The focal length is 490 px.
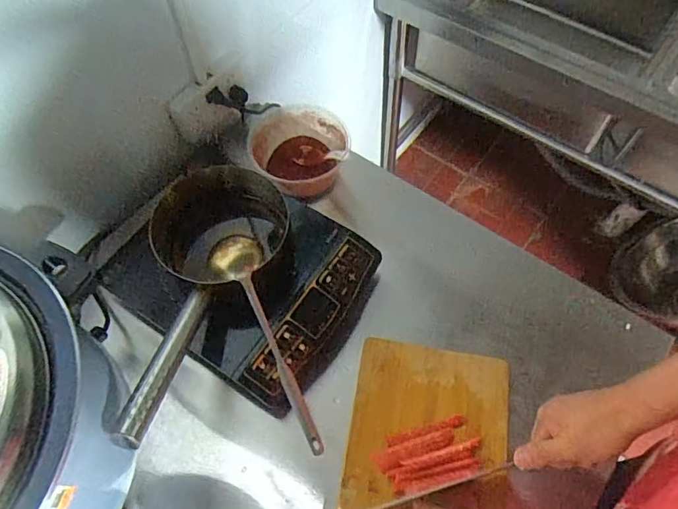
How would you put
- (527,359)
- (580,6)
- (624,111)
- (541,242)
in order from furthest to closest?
(541,242), (580,6), (624,111), (527,359)

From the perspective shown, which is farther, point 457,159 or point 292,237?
point 457,159

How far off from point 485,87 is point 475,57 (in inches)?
3.68

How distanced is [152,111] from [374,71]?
0.692 m

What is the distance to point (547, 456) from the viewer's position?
0.492 m

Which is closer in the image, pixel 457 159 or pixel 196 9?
pixel 196 9

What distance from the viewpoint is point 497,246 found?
0.738 m

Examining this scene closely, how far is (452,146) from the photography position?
57.98 inches

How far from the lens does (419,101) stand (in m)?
1.348

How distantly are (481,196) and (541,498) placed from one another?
3.200 feet

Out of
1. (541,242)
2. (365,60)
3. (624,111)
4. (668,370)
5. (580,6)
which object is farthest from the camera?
(541,242)

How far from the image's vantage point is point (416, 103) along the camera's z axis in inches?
53.27

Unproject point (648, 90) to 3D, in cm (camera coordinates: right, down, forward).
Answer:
(52.2, -27.6, 82.8)

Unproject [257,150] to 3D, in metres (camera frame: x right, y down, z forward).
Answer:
(-0.133, -0.169, 0.800)

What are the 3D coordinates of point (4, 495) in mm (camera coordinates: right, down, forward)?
(-267, 192, 392)

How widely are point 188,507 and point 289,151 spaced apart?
0.581 m

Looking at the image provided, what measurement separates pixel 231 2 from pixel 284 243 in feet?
2.241

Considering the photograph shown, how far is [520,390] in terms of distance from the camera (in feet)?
2.149

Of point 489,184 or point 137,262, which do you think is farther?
point 489,184

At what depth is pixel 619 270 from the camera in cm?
131.2

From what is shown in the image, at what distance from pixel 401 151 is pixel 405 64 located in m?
0.407

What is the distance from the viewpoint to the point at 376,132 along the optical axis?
56.54 inches

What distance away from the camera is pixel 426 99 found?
134.1cm
